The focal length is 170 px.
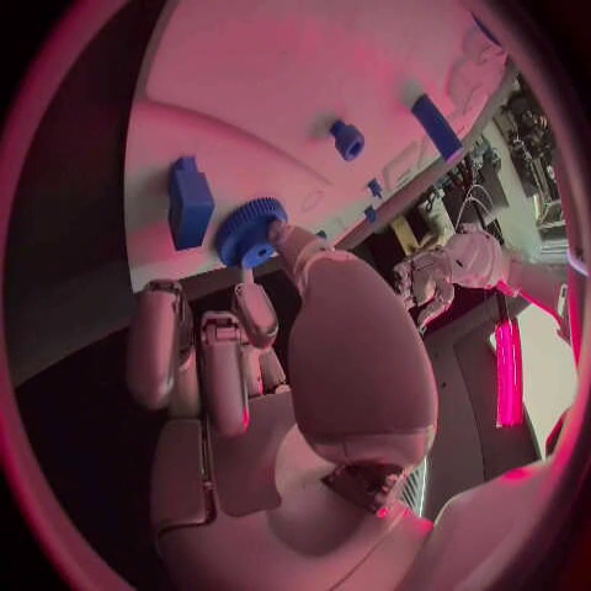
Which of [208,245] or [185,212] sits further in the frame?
[208,245]

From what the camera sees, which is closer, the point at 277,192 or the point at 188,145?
the point at 188,145

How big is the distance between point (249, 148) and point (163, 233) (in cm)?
6.3

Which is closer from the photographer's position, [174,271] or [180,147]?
[180,147]

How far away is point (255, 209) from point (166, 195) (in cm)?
5.6

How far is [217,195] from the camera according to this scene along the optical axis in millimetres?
82

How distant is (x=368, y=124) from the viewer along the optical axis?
8.5cm

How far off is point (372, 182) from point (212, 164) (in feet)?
0.634

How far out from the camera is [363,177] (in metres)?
0.162

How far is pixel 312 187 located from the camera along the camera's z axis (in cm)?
13.1

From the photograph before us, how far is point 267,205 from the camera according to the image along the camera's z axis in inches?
4.27

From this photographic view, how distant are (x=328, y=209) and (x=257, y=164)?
5.12 inches

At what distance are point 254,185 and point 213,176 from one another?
2.9 cm

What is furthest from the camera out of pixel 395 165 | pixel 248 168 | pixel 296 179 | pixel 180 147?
pixel 395 165

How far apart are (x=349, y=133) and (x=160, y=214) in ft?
0.333

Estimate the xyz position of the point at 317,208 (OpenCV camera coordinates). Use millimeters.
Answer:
(29, -77, 173)

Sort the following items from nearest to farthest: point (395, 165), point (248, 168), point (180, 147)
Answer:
point (180, 147)
point (248, 168)
point (395, 165)

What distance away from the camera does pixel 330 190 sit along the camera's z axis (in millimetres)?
152

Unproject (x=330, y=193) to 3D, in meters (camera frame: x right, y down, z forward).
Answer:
(0.042, -0.085, 0.158)

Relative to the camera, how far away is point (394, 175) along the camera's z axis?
0.576 ft

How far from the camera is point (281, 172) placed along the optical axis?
96mm

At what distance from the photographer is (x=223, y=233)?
107 millimetres

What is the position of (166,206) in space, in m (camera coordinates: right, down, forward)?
(-0.065, -0.038, 0.068)
